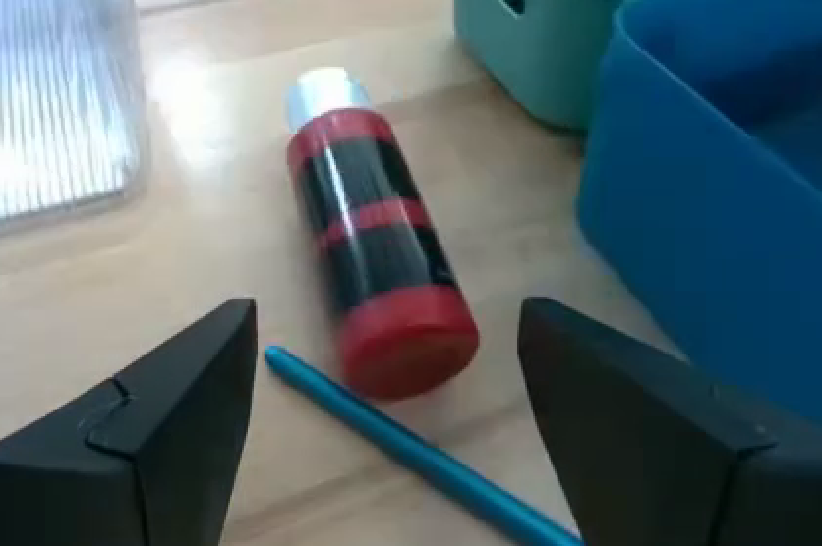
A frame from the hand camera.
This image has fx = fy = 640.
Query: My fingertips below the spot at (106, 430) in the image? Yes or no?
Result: No
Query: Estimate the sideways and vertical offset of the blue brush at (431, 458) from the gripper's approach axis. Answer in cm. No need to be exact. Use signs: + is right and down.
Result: (1, 5)
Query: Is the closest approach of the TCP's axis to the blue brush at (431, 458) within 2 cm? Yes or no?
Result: No
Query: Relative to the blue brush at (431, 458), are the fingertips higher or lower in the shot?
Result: Higher
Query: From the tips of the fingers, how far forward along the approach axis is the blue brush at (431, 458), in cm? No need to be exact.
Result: 2
